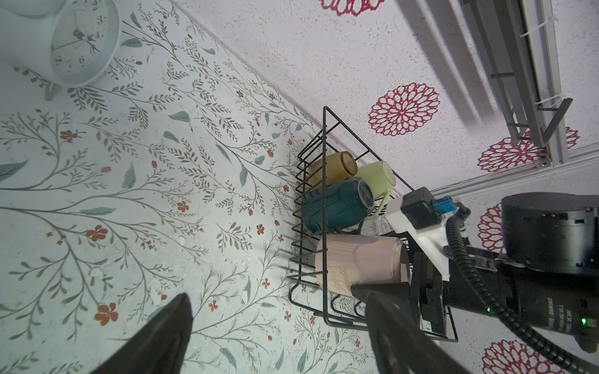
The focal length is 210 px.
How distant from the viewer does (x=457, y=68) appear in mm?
455

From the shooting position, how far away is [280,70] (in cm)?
49.2

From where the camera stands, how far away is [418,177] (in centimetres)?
78.5

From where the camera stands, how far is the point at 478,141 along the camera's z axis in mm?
614

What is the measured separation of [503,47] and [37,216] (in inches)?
25.46

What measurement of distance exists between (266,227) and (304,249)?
9.0 centimetres

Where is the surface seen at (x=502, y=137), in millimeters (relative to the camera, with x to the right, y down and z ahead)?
(617, -127, 593)

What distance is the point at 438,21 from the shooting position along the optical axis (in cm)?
38.8

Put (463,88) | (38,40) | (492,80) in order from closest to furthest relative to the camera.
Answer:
(38,40) → (492,80) → (463,88)

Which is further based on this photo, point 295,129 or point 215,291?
point 295,129

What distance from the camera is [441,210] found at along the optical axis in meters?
0.205

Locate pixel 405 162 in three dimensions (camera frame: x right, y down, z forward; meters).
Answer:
(0.417, -0.073, 0.726)

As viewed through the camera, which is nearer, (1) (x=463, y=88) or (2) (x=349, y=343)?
(2) (x=349, y=343)

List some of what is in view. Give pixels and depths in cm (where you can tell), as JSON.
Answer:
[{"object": "amber tumbler", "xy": [332, 167], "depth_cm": 40.1}, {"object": "pink mug", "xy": [356, 262], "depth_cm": 26.9}, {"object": "teal mug", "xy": [337, 207], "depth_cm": 33.6}, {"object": "lime-green mug", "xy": [377, 176], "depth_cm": 44.0}, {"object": "black wire dish rack", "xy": [324, 135]}]

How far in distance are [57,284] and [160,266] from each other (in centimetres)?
8.3

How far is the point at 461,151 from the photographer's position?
0.655 m

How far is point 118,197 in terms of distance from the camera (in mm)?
239

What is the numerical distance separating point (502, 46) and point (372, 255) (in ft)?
1.271
